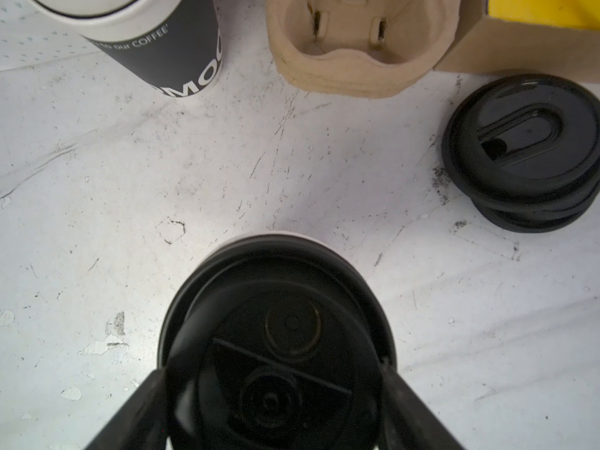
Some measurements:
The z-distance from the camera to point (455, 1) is 159 mm.
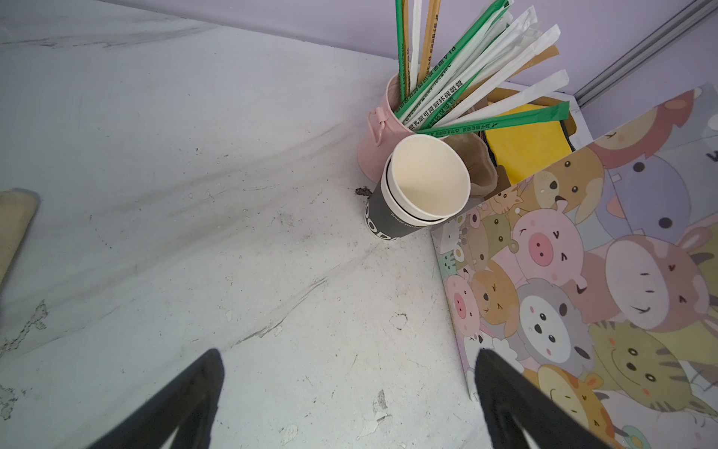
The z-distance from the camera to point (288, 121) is 379 mm.
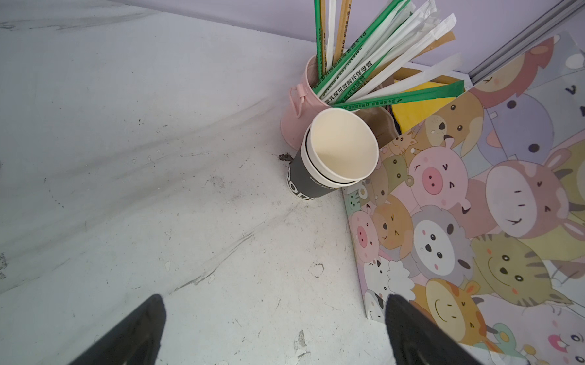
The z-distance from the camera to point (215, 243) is 293 mm.
